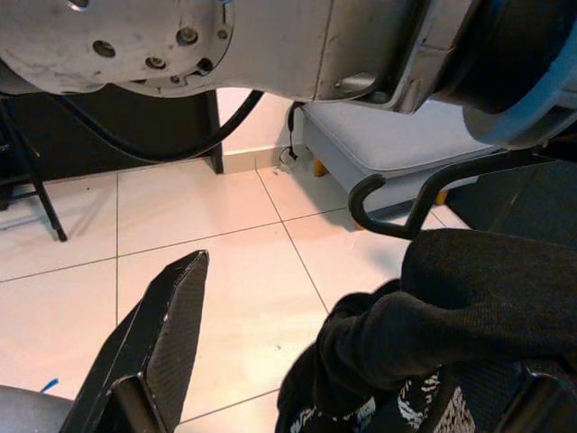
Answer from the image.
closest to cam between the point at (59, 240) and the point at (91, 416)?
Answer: the point at (91, 416)
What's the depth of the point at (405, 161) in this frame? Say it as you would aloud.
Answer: eighty-eight centimetres
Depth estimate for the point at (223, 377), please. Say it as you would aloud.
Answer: eighty-four centimetres
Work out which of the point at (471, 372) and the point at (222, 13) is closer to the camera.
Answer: the point at (471, 372)
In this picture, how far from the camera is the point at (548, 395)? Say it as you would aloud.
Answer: seven centimetres
